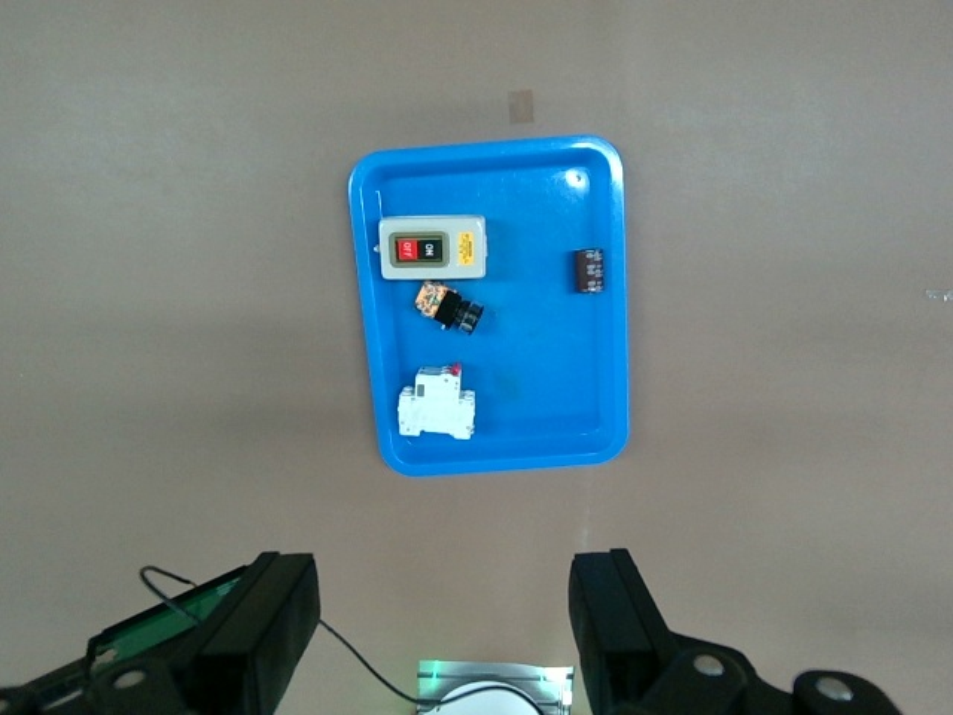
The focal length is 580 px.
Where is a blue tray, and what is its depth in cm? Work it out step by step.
Position in the image: (544, 358)
Endpoints: (482, 144), (507, 468)
Size in the image = sqrt((507 - 482)**2 + (468 - 144)**2) = 325 px
Actual size ~ 32.9 cm
Depth = focal length * actual size / size in the image = 580 * 32.9 / 325 = 58.7 cm
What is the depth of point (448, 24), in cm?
54.1
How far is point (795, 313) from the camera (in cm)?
60.6
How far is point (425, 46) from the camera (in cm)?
54.6
